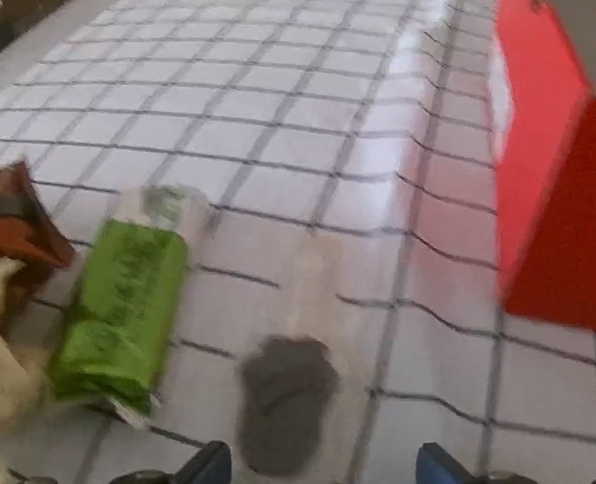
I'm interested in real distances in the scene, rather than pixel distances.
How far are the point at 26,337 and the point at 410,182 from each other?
0.20 meters

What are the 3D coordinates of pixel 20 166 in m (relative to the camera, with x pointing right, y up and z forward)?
(-0.127, 0.039, 0.207)

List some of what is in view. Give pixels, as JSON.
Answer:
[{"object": "clear wrapper", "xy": [285, 416]}]

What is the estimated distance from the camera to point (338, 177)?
0.26 metres

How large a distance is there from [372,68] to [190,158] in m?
0.15

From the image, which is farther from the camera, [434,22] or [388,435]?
[434,22]

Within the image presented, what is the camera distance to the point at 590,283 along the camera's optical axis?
16.9 cm

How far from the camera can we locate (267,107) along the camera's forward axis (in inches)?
12.30

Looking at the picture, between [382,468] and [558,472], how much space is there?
0.215ft

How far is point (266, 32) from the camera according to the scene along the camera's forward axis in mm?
397

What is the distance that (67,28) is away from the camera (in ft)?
1.55

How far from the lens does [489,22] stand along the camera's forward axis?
415 mm

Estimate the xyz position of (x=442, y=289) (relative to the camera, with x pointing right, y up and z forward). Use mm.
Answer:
(61, -19, 208)

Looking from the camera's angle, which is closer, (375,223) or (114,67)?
(375,223)

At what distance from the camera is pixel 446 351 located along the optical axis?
0.19 metres

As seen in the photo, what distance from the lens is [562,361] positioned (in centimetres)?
18.0

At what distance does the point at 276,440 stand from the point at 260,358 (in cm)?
3.5
